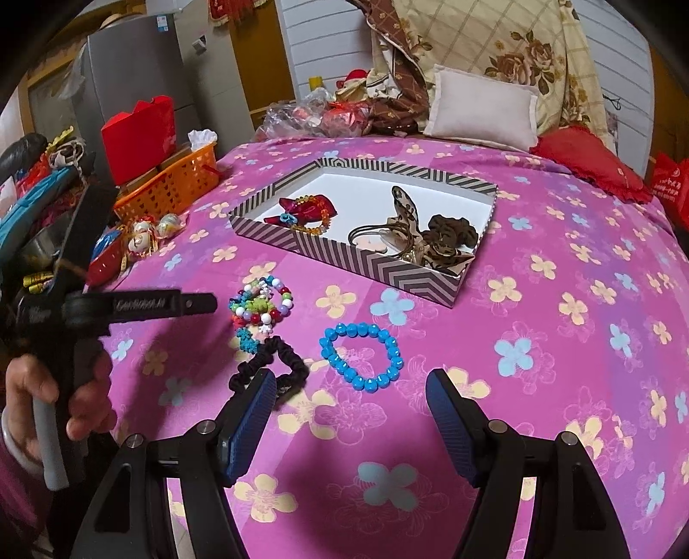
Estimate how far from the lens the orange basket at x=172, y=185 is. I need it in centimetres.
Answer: 46.7 centimetres
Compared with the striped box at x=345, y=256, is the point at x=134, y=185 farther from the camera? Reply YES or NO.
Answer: YES
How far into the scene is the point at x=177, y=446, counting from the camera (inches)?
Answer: 2.5 inches
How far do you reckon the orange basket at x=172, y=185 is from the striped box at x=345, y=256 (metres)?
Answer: 0.503 metres
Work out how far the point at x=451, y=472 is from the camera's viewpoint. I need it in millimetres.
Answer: 135 millimetres
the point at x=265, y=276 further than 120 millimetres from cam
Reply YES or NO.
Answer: YES
